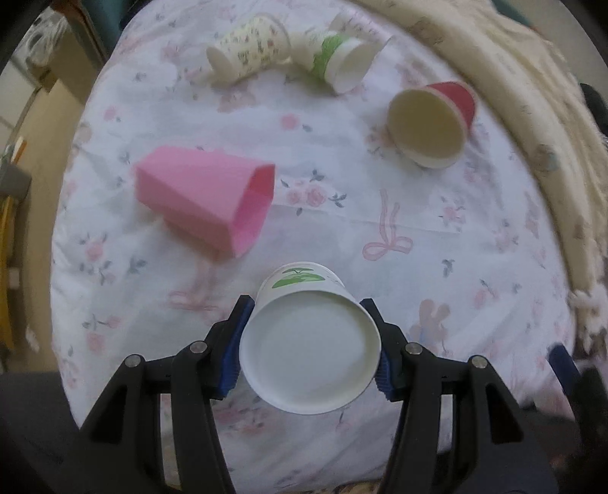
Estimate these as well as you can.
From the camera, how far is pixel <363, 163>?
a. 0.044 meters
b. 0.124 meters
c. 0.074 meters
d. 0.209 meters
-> d.
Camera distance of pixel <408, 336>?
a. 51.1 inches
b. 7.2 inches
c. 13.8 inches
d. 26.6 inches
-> b.
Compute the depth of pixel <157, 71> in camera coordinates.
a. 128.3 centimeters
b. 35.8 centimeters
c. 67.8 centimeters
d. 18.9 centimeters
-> d.
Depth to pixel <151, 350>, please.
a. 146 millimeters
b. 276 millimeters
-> a.
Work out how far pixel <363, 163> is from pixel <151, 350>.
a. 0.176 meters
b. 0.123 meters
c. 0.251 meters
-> c.
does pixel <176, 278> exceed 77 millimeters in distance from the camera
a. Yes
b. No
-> a.
